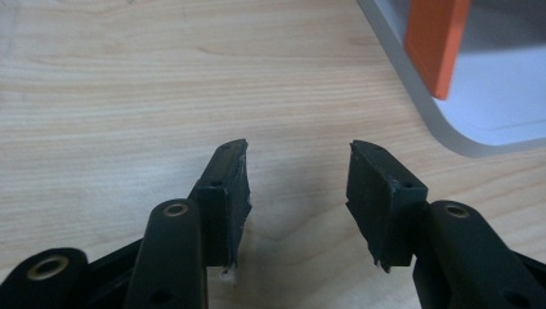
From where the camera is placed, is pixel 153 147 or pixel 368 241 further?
pixel 153 147

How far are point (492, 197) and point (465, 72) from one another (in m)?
0.072

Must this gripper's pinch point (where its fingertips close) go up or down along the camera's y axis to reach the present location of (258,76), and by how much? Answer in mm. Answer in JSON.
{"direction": "up", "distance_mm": 50}

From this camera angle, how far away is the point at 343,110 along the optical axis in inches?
5.76

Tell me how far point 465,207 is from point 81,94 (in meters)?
0.161

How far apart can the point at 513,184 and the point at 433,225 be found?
10.6cm

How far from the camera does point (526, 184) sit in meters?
0.136

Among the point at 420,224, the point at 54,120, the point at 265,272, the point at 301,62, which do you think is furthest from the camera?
the point at 301,62

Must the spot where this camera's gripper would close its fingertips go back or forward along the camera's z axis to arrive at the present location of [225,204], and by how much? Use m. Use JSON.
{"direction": "back", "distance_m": 0.041}

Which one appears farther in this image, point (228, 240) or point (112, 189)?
point (112, 189)

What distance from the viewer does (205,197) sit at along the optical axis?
0.238 feet

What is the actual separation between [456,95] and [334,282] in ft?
0.383

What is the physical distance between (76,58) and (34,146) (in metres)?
0.052

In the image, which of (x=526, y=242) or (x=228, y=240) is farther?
(x=526, y=242)

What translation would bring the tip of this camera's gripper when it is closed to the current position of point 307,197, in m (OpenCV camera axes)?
(0.005, 0.011, 0.009)

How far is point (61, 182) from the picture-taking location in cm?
11.5

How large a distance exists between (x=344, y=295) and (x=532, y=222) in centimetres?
9.6

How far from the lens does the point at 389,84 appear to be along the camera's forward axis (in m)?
0.158

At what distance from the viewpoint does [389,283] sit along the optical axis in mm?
109

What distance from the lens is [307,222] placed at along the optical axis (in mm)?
118

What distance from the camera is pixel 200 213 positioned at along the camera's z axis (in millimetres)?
70

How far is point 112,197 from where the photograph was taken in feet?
0.375

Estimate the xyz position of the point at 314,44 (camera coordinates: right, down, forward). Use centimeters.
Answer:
(2.5, -6.6, 16.6)

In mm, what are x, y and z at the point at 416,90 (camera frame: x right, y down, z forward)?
(77, -34, 150)

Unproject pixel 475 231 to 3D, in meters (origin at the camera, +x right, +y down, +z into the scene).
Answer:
(0.045, 0.017, 0.061)

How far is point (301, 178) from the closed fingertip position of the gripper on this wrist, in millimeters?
14

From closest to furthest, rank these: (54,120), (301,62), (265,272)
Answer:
(265,272), (54,120), (301,62)
